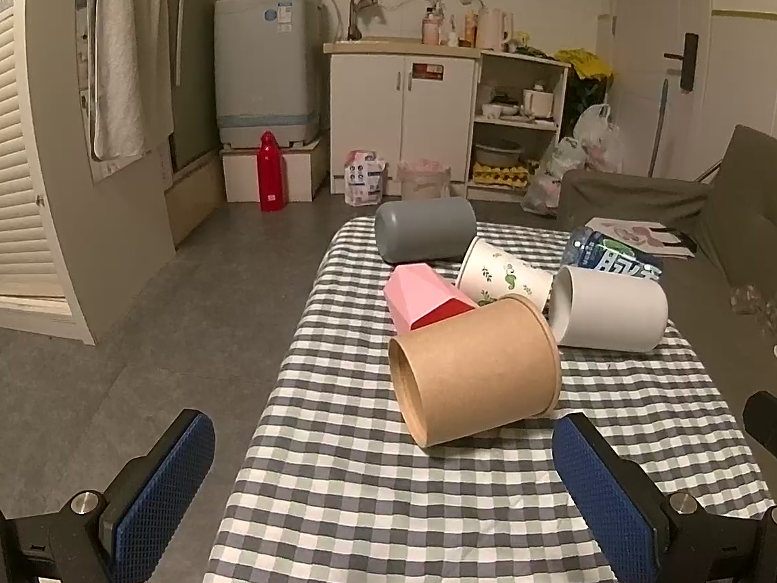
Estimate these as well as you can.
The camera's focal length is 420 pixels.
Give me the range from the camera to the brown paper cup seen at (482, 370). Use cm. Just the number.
22.7
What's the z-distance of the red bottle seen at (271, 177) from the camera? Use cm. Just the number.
187.1
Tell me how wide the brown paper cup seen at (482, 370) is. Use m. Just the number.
0.072
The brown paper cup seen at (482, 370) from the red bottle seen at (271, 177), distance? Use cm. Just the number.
184.7
